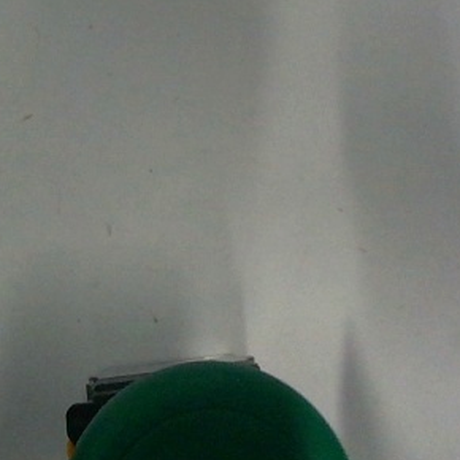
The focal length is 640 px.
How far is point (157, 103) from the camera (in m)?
0.17
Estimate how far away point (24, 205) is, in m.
0.16
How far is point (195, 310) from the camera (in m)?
0.16
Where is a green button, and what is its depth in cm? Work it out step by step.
Pixel: (207, 440)
Edges: (80, 440), (337, 440)
Apparent span = 337 − 80 = 257 px
Actual span ≈ 3.3 cm
Depth = focal length × actual span / apparent span = 640 × 3.3 / 257 = 8.2 cm
